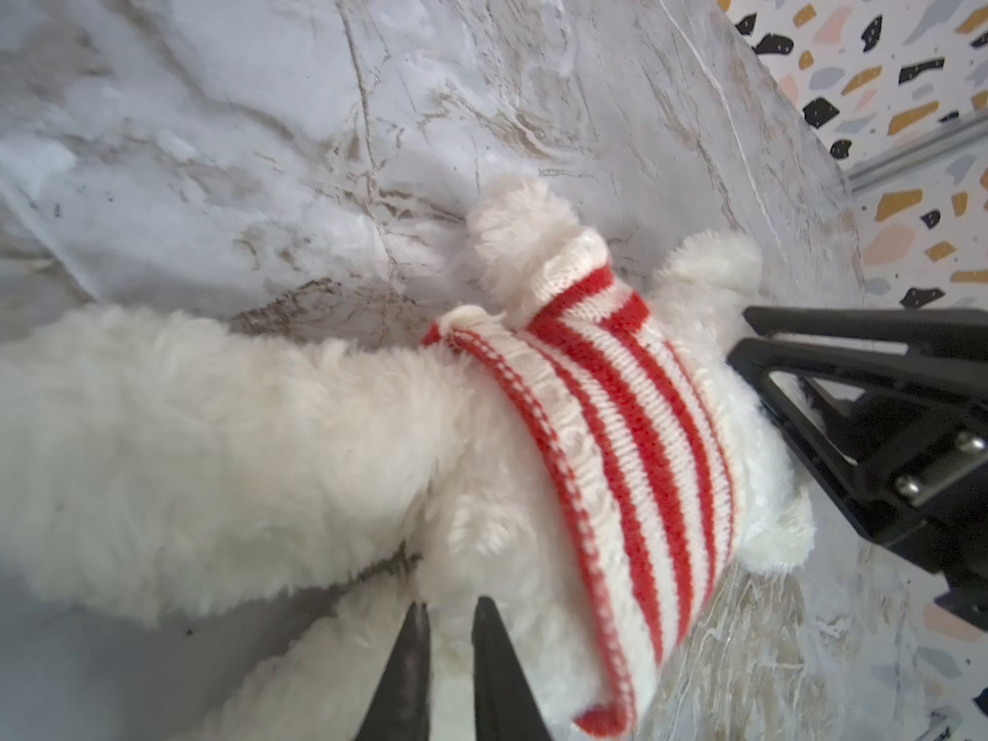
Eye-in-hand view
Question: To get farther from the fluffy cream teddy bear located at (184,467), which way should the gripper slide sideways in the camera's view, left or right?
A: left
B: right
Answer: B

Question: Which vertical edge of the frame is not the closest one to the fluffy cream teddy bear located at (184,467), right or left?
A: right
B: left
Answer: A

